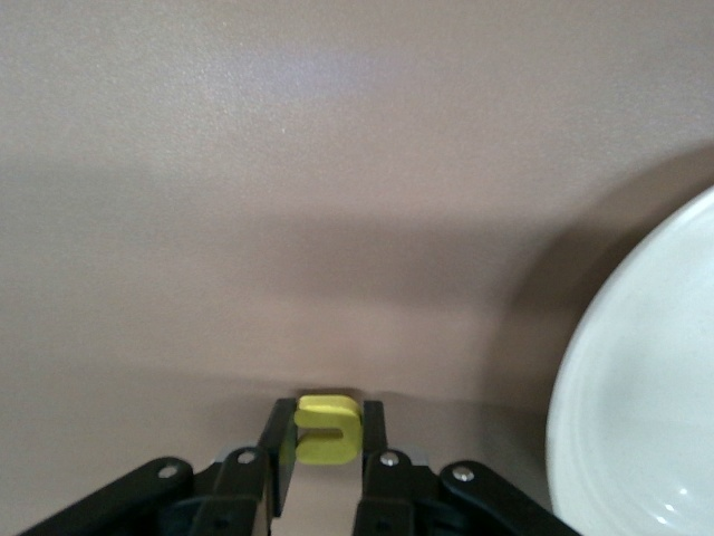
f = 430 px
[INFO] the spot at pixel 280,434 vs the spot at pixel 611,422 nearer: spot at pixel 280,434
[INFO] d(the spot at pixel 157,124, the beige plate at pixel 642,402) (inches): 8.0
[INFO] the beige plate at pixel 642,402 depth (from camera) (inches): 6.3
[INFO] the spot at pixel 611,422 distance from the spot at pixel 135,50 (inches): 8.5
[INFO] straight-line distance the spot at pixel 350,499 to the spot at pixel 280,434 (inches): 2.6
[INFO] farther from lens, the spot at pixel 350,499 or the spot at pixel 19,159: spot at pixel 350,499
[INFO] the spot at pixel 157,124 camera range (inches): 5.8
